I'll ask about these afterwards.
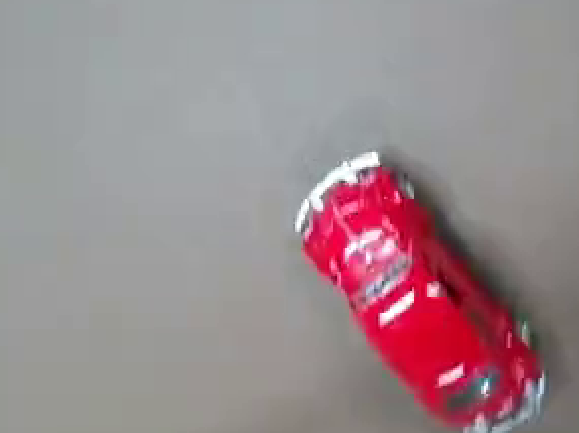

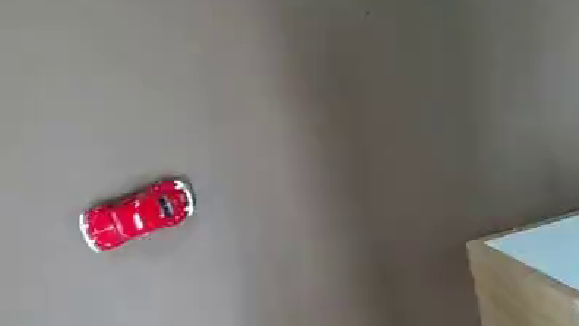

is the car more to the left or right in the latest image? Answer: left
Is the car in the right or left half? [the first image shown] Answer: right
